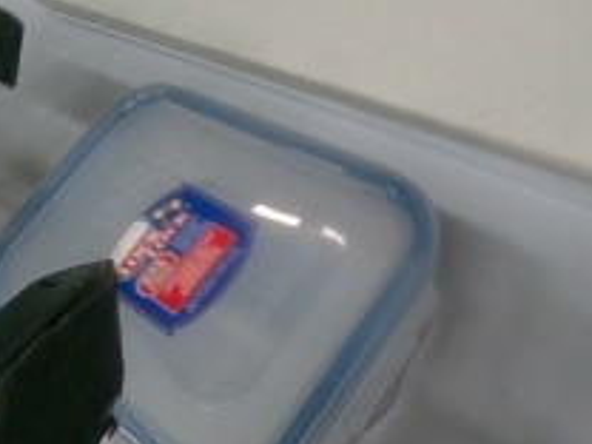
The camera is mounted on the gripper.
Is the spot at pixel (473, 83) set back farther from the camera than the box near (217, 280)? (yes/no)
Yes
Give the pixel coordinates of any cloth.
Cloth not visible
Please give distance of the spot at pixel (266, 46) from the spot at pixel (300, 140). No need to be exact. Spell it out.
Nine centimetres
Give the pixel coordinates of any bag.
Not in view
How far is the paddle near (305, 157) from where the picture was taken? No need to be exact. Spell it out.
Not in this picture
